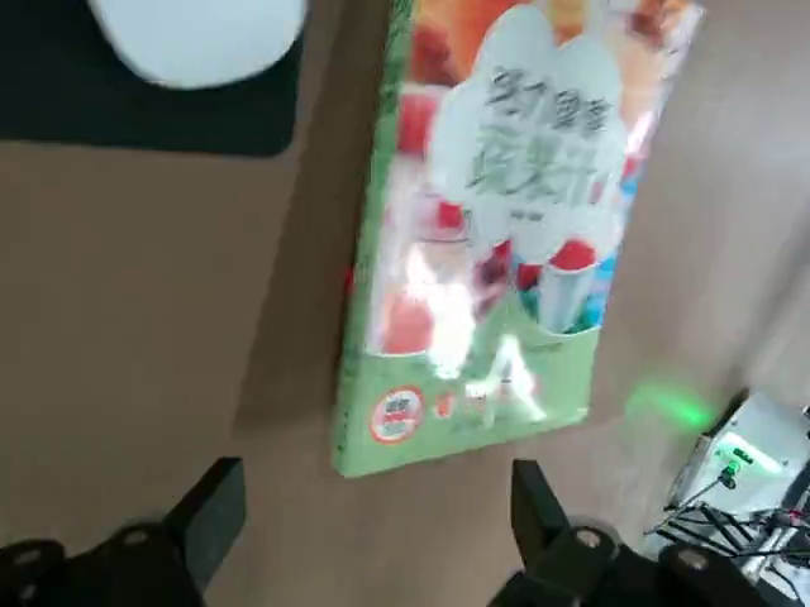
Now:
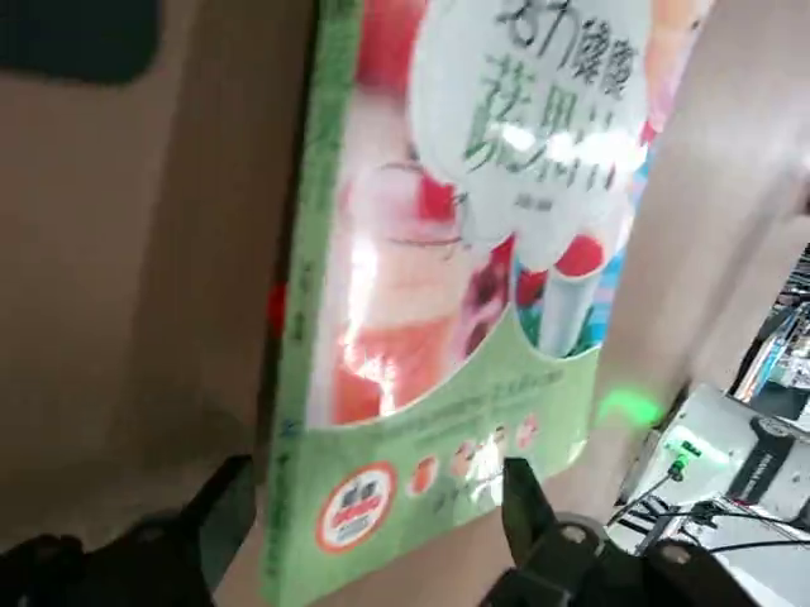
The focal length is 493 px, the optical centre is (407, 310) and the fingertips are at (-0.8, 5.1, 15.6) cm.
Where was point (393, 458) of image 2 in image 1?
[422, 385]
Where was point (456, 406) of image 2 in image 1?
[469, 357]
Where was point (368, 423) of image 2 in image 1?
[404, 356]
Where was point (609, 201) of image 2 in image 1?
[597, 213]
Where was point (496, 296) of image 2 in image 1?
[499, 280]
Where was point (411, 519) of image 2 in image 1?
[437, 434]
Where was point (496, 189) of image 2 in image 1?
[494, 206]
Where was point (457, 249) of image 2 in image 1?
[465, 246]
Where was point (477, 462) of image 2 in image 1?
[488, 402]
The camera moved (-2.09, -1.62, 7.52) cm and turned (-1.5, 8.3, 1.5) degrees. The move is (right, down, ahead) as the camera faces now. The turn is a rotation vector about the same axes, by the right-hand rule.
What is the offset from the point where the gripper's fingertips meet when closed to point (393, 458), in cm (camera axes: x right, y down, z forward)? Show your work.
Match in image 1: (422, 385)
Lens distortion: small
Corrected for the turn = (422, 385) rotated by (1.5, -8.3, -1.5) degrees = (352, 373)
Parallax in y = 373 - 458 = -85 px
Pixels from centre = 373 - 310 = 63 px
Depth = (focal length × move down - pixels from centre × move ahead) / parallax = (493 × (-1.62) - 63 × 7.52) / (-85) = (-798.66 - 473.76) / (-85) = -1272.42 / (-85) = 15.0 cm
Right of the camera = (x - centre x) × depth / focal length = (393 - 407) × 15.0 / 493 = -0.4 cm
Down from the camera = (y - centre y) × depth / focal length = (458 - 310) × 15.0 / 493 = 4.5 cm
From the fingertips = (right, down, depth) - fingertips = (-0.4, 4.5, 15.0) - (-0.8, 5.1, 15.6) = (0.4, -0.6, -0.6) cm
Is that point where the fingertips would close? yes
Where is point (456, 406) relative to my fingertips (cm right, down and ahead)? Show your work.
Match in image 1: (469, 357)
Lens distortion: small
Corrected for the turn = (469, 357) rotated by (1.5, -8.3, -1.5) degrees = (398, 343)
Parallax in y = 343 - 406 = -63 px
Pixels from centre = 343 - 310 = 33 px
Depth = (focal length × move down - pixels from centre × move ahead) / parallax = (493 × (-1.62) - 33 × 7.52) / (-63) = (-798.66 - 248.16) / (-63) = -1046.82 / (-63) = 16.6 cm
Right of the camera = (x - centre x) × depth / focal length = (456 - 407) × 16.6 / 493 = 1.6 cm
Down from the camera = (y - centre y) × depth / focal length = (406 - 310) × 16.6 / 493 = 3.2 cm
From the fingertips = (right, down, depth) - fingertips = (1.6, 3.2, 16.6) - (-0.8, 5.1, 15.6) = (2.4, -1.9, 1.0) cm
Is that point where the fingertips would close? maybe
